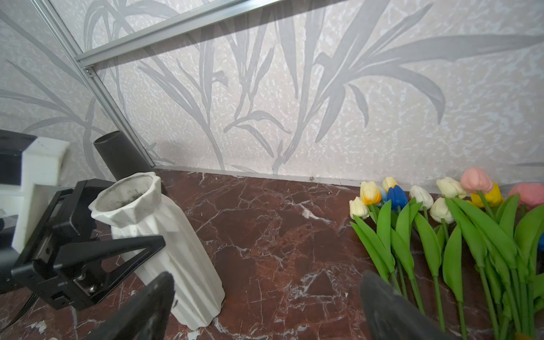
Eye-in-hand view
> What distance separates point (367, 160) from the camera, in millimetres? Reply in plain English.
Relative to the camera, point (367, 160) sits at a depth of 468 millimetres.
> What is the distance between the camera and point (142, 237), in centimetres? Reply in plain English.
From the viewpoint of this photo, point (142, 237) is 20.9 centimetres away.
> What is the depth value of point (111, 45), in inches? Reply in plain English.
In this image, the depth of point (111, 45) is roughly 20.5 inches.
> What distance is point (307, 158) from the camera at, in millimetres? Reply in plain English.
From the viewpoint of this photo, point (307, 158) is 532 millimetres away.
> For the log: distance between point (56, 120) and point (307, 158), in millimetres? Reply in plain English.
The real-world distance between point (56, 120) and point (307, 158) is approximately 783 millimetres.
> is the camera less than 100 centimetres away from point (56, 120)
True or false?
True.
